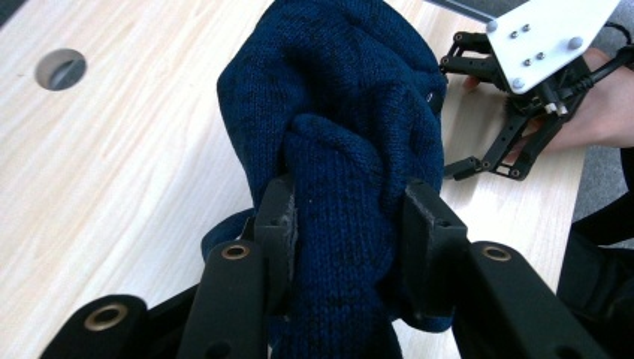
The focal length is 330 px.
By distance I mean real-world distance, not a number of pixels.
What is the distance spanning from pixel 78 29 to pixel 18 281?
255 mm

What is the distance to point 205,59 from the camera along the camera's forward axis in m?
0.334

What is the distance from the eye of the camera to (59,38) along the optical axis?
0.336 m

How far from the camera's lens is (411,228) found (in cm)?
8.7

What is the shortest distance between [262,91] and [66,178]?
28.6 cm

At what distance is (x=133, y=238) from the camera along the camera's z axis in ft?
0.919

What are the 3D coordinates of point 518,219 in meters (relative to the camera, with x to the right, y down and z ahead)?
(0.186, 0.036, 0.298)

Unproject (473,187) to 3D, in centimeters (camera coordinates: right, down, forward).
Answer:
(14.7, 0.7, 30.5)

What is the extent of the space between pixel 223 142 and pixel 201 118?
34mm

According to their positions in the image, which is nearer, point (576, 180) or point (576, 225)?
point (576, 180)

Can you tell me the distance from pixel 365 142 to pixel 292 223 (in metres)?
0.033

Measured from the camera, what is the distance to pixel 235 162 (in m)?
0.304

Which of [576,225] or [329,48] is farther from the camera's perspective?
[576,225]

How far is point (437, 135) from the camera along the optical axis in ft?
0.391

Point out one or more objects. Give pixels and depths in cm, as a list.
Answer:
- dark navy knitted garment [337,127]: 9.6 cm
- light wood-grain table [112,172]: 29.6 cm

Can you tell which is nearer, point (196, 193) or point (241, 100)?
point (241, 100)

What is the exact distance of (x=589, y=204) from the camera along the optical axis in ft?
3.253

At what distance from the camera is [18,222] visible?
28.1 centimetres
